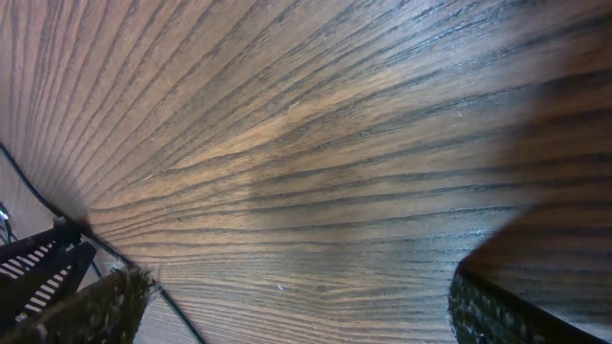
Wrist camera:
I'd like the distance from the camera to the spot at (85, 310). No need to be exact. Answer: Roughly 7 cm.
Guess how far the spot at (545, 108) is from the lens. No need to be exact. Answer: Roughly 7 cm.
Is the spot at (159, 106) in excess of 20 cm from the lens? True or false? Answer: False.
